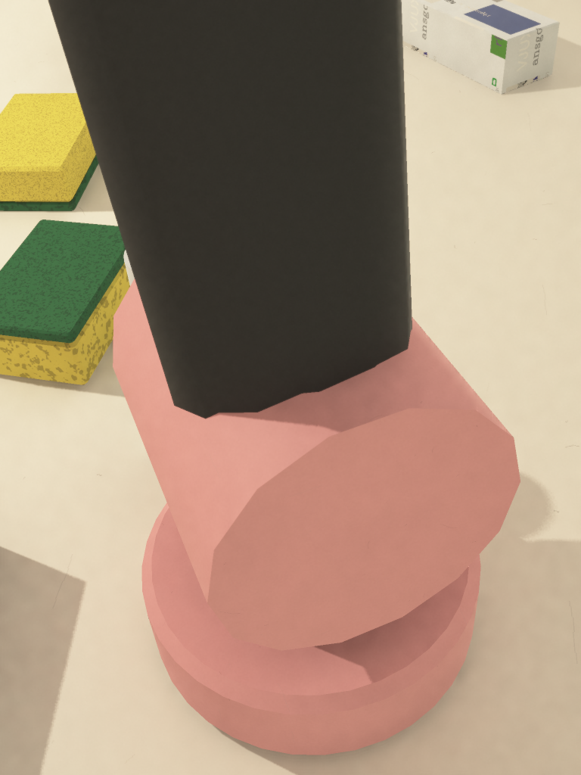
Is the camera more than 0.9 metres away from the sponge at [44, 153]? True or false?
false
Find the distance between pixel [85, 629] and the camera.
0.319 metres
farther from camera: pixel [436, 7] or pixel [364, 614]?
pixel [436, 7]
